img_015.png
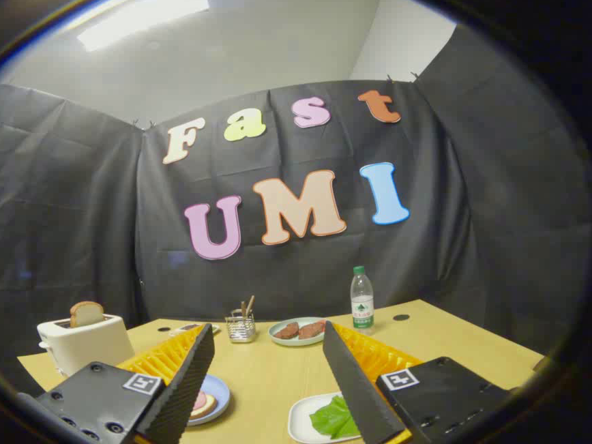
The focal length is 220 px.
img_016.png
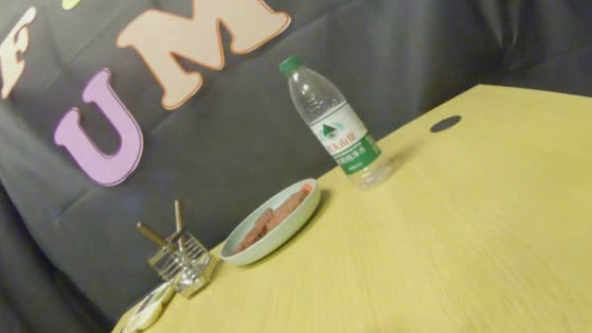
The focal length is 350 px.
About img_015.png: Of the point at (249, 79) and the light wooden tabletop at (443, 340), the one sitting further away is the point at (249, 79).
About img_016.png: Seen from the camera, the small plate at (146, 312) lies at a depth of 65 cm.
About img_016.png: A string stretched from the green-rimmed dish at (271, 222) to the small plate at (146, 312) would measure 40 cm.
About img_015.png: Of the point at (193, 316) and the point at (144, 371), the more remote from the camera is the point at (193, 316).
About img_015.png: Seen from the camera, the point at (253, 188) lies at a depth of 102 cm.
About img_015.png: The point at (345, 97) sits 109 cm from the camera.
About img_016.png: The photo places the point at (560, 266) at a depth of 15 cm.
